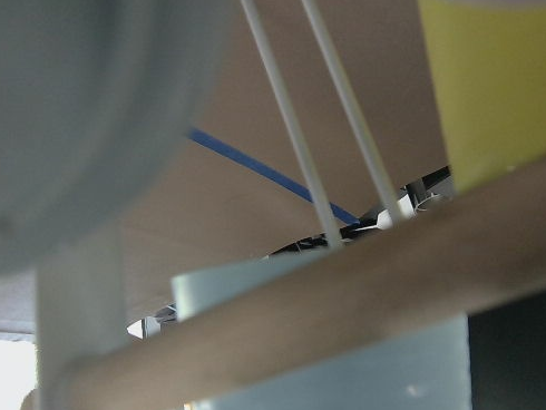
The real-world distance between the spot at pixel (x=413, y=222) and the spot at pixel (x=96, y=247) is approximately 7.5 cm.
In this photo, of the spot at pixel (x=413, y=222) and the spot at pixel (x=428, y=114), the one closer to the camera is the spot at pixel (x=413, y=222).
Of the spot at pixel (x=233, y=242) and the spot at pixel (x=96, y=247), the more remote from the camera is the spot at pixel (x=233, y=242).
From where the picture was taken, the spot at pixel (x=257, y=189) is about 38.2 cm away.
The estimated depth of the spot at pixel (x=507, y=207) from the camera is 5.3 cm.
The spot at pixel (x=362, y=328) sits 6.1 cm from the camera.
